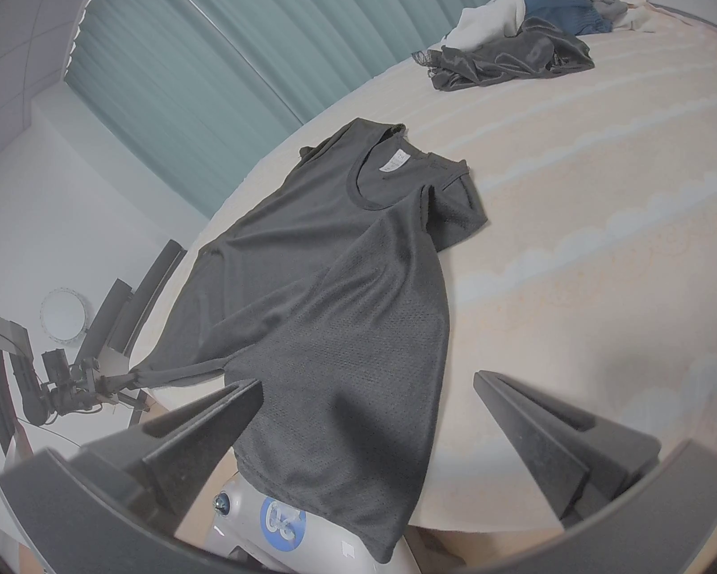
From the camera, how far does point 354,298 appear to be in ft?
0.467

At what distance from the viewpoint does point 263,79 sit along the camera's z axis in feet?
3.836

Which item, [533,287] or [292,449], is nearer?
[533,287]

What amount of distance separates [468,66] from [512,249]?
0.306 m

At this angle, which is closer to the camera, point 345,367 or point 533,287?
point 533,287

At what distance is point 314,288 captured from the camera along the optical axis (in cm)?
17.1

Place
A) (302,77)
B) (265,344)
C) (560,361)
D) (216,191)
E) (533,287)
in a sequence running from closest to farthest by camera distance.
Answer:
(560,361)
(533,287)
(265,344)
(302,77)
(216,191)

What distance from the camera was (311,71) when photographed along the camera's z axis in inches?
44.11

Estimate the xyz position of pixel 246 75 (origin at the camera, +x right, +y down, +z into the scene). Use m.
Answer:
(-0.801, -1.463, 1.139)

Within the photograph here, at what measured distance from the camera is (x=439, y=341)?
0.341ft

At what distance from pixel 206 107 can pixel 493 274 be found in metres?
2.293

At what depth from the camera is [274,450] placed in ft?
0.389

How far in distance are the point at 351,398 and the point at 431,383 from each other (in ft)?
0.133

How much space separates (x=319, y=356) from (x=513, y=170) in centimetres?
17.6

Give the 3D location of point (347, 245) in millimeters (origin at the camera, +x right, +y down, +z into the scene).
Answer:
(-9, -34, 190)

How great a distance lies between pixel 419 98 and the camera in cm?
31.4

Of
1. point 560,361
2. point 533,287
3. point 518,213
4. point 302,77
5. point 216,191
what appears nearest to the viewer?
point 560,361

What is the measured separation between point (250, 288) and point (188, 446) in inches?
8.85

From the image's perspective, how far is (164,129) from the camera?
142.2cm

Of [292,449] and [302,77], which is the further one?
[302,77]

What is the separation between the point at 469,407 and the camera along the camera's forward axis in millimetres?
83

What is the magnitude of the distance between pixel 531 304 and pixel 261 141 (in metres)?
2.084

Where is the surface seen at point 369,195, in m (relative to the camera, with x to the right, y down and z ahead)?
(0.011, -0.088, 0.214)
